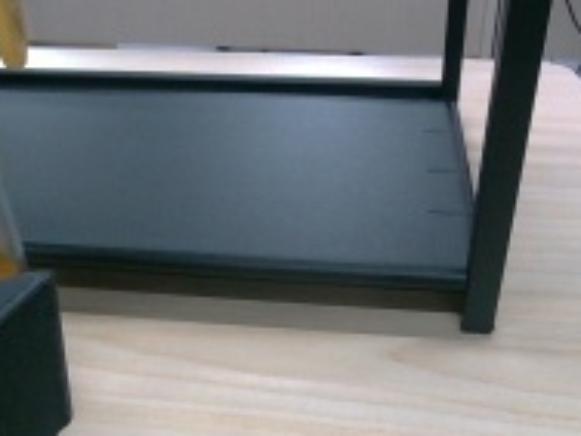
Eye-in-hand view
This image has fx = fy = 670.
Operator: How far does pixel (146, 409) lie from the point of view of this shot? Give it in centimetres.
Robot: Approximately 13.7 cm.
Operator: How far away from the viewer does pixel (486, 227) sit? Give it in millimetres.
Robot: About 142 mm from the camera.
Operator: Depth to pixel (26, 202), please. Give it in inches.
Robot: It's roughly 8.5 in from the lens.
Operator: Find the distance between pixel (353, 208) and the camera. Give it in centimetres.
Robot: Its depth is about 20.5 cm.
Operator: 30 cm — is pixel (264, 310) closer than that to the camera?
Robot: Yes.
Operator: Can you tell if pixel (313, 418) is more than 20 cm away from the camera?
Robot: No.
